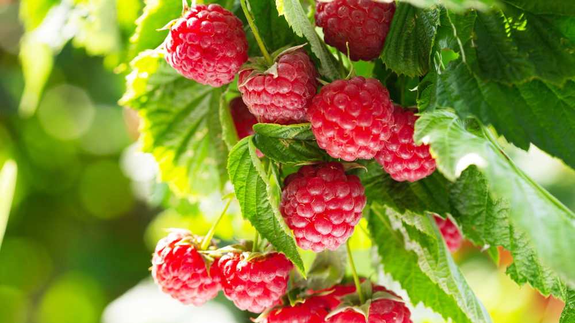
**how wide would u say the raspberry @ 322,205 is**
It measures about 2.1 centimetres.

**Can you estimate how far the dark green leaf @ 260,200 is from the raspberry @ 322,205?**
Approximately 1.5 centimetres.

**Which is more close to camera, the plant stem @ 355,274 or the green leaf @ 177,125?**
The plant stem, it seems.

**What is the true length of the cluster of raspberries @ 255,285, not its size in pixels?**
6.8 centimetres or so.

